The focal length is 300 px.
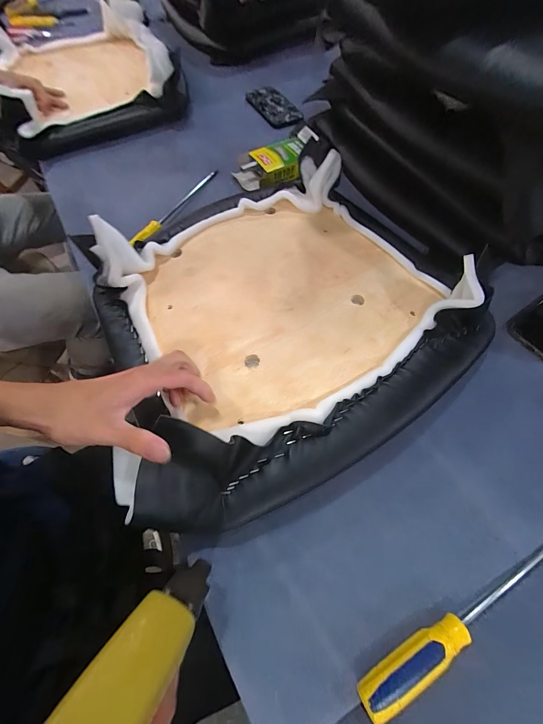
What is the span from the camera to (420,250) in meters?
0.510

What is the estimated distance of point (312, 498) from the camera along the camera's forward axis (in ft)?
1.144

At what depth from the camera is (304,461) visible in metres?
0.331

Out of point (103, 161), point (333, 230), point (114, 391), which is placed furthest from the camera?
point (103, 161)

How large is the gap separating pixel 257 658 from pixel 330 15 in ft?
2.771

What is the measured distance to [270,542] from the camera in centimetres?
33.1

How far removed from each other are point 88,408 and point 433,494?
0.373 metres

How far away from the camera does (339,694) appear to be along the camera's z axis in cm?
27.8

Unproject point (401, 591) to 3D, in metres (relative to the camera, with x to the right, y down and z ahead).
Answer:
(0.134, 0.234, 0.310)

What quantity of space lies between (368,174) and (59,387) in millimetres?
631

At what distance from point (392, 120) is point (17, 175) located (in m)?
2.019

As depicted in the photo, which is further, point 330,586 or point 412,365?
point 412,365

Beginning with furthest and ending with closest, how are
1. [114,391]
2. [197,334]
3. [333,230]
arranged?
1. [333,230]
2. [197,334]
3. [114,391]

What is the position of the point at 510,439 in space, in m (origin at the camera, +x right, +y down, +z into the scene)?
(0.292, 0.095, 0.370)

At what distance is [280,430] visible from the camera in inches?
13.03

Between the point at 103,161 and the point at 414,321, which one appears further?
the point at 103,161

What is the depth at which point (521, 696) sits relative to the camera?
10.67 inches

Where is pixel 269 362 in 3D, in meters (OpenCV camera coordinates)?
(-0.003, 0.001, 0.376)

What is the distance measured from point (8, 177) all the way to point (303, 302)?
6.961 ft

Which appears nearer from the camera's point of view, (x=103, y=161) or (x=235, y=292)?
(x=235, y=292)

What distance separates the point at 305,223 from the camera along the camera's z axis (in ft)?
1.632

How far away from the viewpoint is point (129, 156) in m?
0.660

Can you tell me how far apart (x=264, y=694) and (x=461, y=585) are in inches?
8.56
